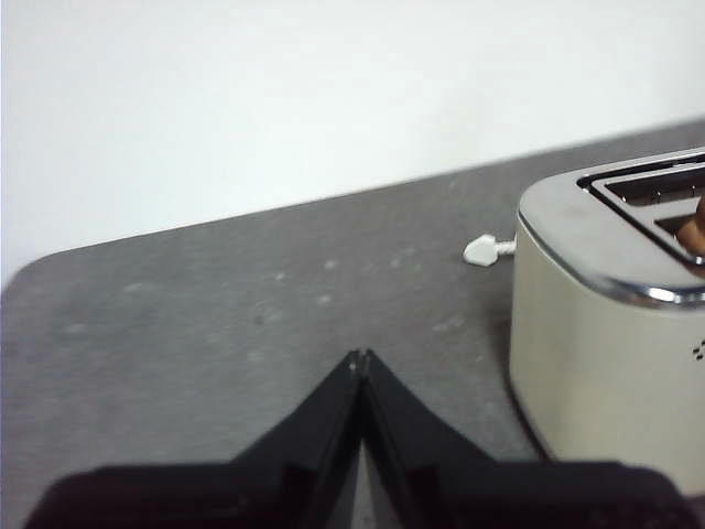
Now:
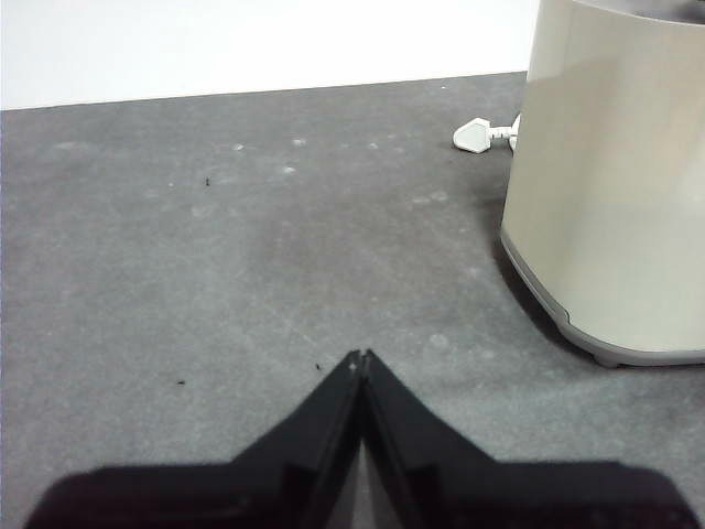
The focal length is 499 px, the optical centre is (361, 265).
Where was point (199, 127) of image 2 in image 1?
[244, 254]
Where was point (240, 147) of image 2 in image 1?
[281, 275]
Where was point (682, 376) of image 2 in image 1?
hidden
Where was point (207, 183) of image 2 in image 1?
[258, 322]
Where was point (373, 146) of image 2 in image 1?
[395, 263]
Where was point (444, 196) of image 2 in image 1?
[460, 321]
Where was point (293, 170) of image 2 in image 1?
[329, 299]
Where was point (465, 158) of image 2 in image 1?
[476, 272]
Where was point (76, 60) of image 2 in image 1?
[133, 201]
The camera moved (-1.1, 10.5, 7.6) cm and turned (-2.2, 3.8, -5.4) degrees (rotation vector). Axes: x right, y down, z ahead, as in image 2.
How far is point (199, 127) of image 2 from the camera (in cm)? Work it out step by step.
Same point in image 1: (244, 254)
Lens distortion: small
With the camera's turn undone = (244, 254) rotated by (2.2, -3.8, 5.4) degrees = (211, 222)
Disparity in y = 222 - 127 = 95 px
Pixels from centre = 222 - 265 = -43 px
Depth = (focal length · move down - pixels from centre · move ahead) / disparity = (499 · 10.5 - (-43) · 7.6) / 95 = (5239.5 - (-326.8)) / 95 = 5566.3 / 95 = 58.6 cm
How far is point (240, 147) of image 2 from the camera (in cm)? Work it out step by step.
Same point in image 1: (281, 275)
Lens distortion: small
With the camera's turn undone = (281, 275) rotated by (2.2, -3.8, 5.4) degrees = (247, 247)
Disparity in y = 247 - 147 = 100 px
Pixels from centre = 247 - 265 = -18 px
Depth = (focal length · move down - pixels from centre · move ahead) / disparity = (499 · 10.5 - (-18) · 7.6) / 100 = (5239.5 - (-136.8)) / 100 = 5376.3 / 100 = 53.8 cm
